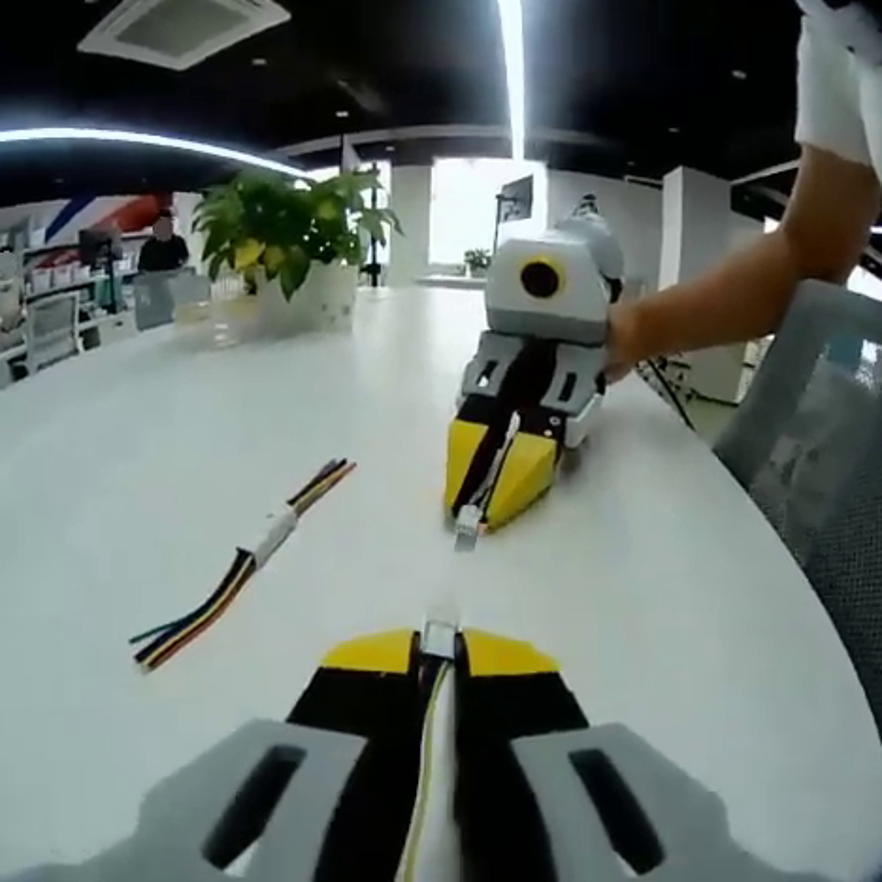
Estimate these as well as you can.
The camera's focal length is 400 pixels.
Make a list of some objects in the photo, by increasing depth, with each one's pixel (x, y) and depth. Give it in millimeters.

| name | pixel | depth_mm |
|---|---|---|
| multicolored wire bundle | [164, 641] | 106 |
| green potted plant | [300, 245] | 560 |
| green potted plant | [477, 261] | 3745 |

